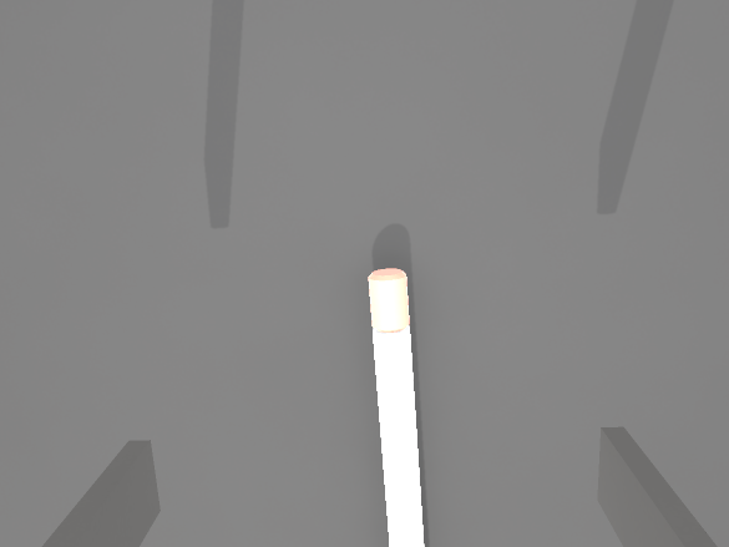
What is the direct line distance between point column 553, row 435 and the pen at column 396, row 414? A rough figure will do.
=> ~45 mm
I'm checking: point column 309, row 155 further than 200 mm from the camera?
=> no
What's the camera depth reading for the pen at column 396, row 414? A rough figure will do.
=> ~151 mm
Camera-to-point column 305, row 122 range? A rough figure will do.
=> ~144 mm
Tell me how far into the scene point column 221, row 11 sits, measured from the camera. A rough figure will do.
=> ~139 mm
